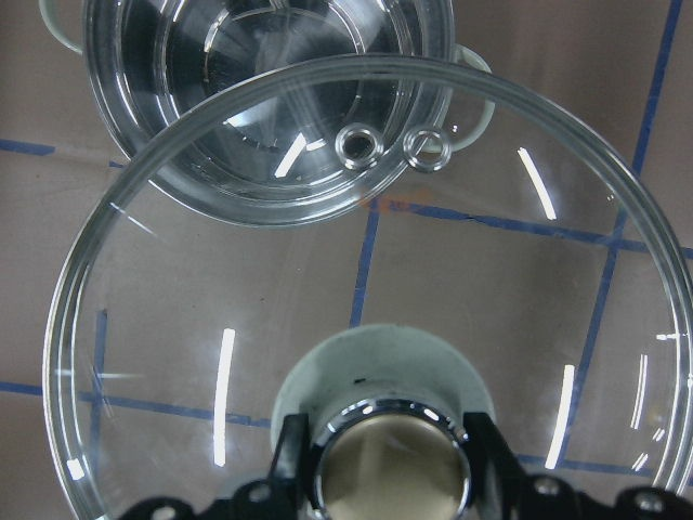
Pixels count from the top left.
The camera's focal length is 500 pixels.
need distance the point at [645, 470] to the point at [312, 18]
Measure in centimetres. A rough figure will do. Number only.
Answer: 55
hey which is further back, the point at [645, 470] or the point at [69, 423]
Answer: point at [645, 470]
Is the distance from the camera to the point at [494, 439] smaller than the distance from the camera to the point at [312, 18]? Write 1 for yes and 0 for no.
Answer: 1
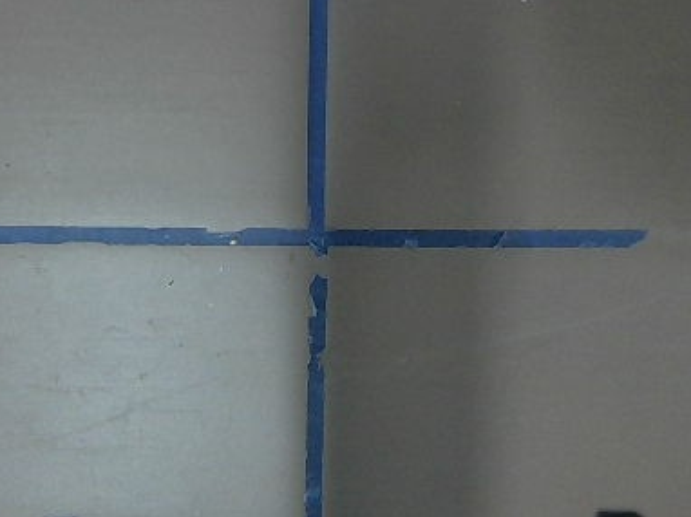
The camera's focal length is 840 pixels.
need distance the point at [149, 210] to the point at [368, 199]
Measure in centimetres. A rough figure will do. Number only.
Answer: 12
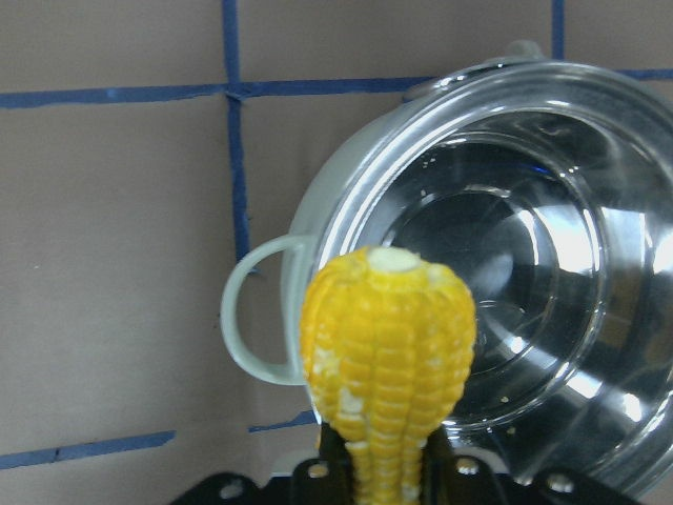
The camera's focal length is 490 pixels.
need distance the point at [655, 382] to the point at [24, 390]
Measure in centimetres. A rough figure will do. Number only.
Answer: 40
